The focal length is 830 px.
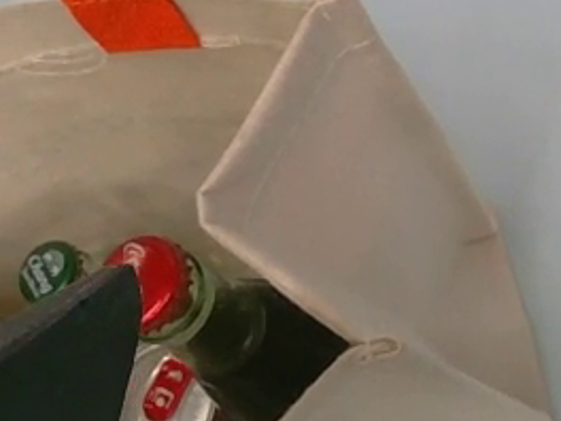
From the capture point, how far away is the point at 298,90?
0.235m

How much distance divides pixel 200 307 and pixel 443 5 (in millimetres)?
340

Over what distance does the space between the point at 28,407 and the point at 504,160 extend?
0.383 m

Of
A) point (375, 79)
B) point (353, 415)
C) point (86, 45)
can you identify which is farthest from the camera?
point (86, 45)

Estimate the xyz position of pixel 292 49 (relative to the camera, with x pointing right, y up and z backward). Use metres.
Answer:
(0.004, 0.044, -0.227)

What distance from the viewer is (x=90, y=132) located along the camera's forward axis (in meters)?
0.349

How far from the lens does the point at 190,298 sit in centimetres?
23.0

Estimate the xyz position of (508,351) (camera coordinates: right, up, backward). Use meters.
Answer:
(0.114, -0.070, -0.405)

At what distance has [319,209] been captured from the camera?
26.0 centimetres

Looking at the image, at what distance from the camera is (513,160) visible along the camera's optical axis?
1.486ft

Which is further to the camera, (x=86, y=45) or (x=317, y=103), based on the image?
(x=86, y=45)

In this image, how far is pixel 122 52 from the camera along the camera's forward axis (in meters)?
0.291

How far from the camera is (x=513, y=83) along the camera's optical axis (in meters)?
0.470

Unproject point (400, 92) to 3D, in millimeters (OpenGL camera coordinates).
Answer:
(42, 41, -283)

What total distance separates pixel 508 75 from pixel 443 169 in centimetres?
15.4

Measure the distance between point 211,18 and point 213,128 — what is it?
0.087m

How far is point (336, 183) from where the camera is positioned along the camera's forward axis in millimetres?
266

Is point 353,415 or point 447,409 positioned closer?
point 353,415

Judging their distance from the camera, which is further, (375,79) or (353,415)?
(375,79)

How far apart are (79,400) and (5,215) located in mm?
275

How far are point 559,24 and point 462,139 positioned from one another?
9.1cm

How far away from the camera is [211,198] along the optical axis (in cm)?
22.3

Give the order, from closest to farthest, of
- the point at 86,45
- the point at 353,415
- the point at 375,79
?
1. the point at 353,415
2. the point at 375,79
3. the point at 86,45
